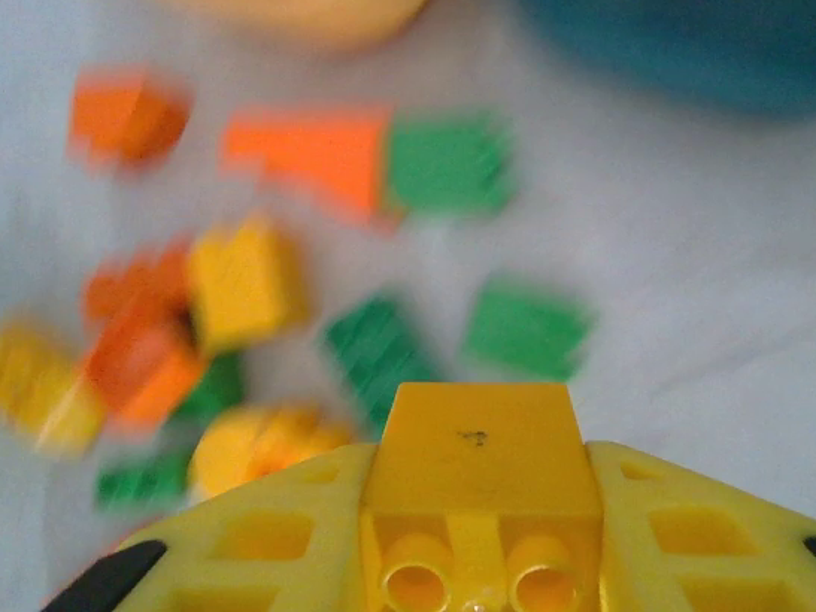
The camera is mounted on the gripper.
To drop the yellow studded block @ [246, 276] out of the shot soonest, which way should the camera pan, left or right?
right
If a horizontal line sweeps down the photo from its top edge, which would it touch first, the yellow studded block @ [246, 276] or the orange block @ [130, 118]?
the orange block
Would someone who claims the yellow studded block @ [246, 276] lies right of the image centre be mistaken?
yes
